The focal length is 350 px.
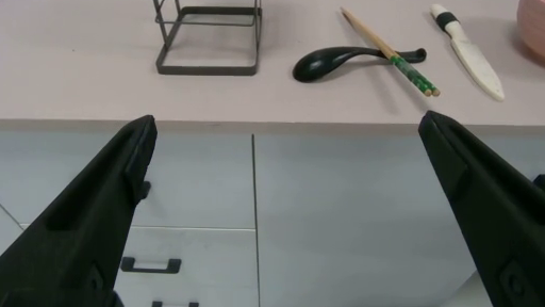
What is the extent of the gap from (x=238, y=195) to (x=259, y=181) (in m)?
0.042

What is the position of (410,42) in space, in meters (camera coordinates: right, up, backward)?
(0.179, 0.145, -0.453)

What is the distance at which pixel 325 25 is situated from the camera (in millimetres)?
480

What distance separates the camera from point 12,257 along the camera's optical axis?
0.228 ft

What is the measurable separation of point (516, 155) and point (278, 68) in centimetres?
28.6

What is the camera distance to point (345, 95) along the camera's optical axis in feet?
1.224

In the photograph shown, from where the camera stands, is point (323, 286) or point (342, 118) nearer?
point (342, 118)

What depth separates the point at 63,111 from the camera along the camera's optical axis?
0.354m

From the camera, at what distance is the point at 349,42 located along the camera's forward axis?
451mm

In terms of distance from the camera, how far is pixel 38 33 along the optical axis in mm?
464

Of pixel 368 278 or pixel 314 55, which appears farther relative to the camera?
pixel 368 278

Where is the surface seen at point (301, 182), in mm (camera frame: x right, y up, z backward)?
(35, -36, -430)

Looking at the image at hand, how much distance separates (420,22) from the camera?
49.1cm

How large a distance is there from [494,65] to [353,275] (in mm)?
415

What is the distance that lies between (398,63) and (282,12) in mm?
212

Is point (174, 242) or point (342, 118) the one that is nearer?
point (342, 118)

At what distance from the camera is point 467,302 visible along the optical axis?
86.1 centimetres

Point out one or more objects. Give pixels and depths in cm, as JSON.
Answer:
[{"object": "white cabinet fronts", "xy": [352, 216], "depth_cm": 48.9}]
